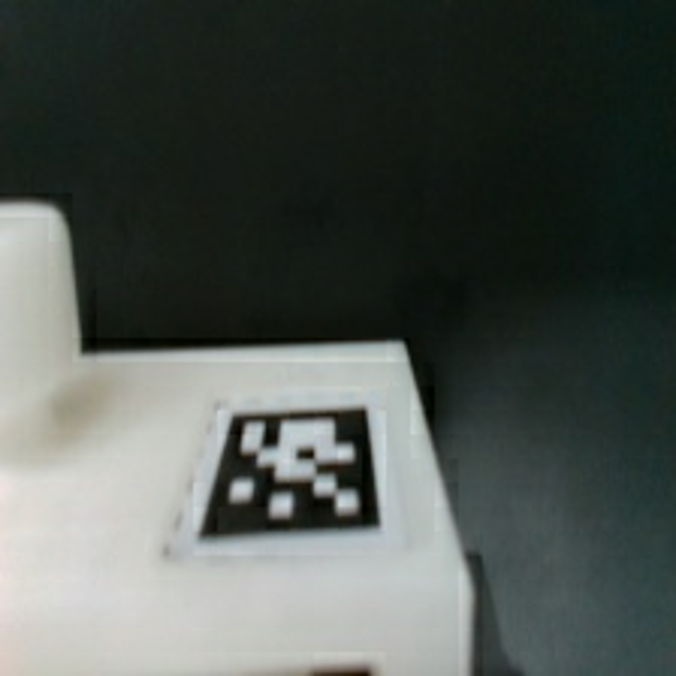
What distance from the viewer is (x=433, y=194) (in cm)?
8.6

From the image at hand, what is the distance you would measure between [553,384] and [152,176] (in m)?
0.078

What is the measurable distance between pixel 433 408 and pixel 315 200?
0.032 m

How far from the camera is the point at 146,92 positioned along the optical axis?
8.3cm

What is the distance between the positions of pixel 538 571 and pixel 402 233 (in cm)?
5.0

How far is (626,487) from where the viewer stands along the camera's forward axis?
0.096 meters

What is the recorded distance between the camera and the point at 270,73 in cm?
8.2

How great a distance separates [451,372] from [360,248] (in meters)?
0.022

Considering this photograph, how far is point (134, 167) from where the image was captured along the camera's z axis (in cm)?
8.5

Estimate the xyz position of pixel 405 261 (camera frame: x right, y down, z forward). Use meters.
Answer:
(0.012, -0.007, 0.088)

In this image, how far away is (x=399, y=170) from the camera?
0.280 ft

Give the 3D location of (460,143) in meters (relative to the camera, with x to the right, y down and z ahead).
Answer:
(0.021, -0.019, 0.085)

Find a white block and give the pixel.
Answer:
(31, 288)

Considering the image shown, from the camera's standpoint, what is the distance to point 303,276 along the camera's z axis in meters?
0.088

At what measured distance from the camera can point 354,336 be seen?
0.296 feet
